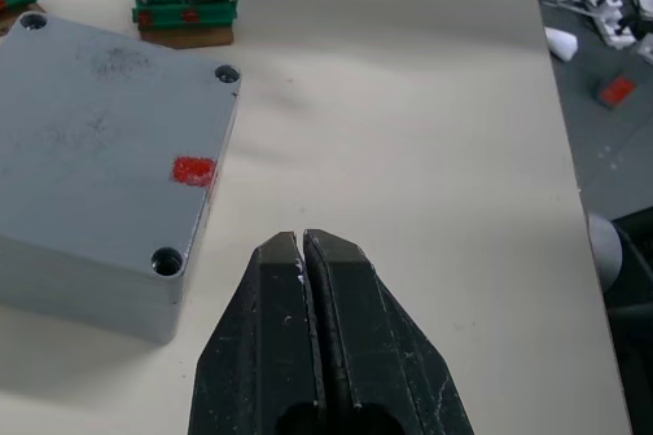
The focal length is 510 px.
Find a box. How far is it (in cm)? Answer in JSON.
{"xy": [71, 223], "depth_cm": 12.4}
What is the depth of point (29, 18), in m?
0.158
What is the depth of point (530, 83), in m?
0.258
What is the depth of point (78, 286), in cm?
13.4
